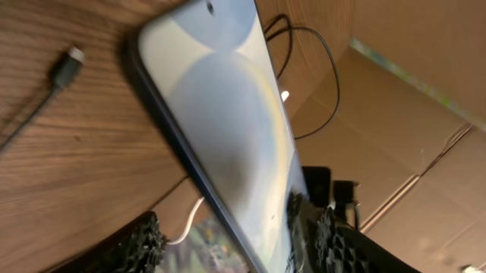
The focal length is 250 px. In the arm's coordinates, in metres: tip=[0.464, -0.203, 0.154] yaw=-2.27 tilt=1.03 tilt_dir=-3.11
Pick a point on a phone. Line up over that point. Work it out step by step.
Phone: at (198, 67)
Going straight down, the gripper lands at: (236, 219)
Error right in the picture ≈ 0.021 m, ignoring height (the point only appears left of the landing spot because of the viewpoint)
Error up in the picture ≈ 0.040 m
Picture right, in the arm's axes = (cos(yaw), sin(yaw)) = (cos(-2.27), sin(-2.27)) = (-0.644, -0.765)
Picture up, in the arm's axes = (-sin(yaw), cos(yaw)) = (0.765, -0.644)
Move = error right * picture right + error up * picture up = 0.021 * (-0.644, -0.765) + 0.040 * (0.765, -0.644) = (0.017, -0.042) m
New position = tip + move = (0.464, -0.203) + (0.017, -0.042) = (0.481, -0.245) m
Length of the move = sqrt(0.017^2 + (-0.042)^2) = 0.045 m
Lined up to begin with (within 0.02 m)? 0.045 >= 0.02, so no
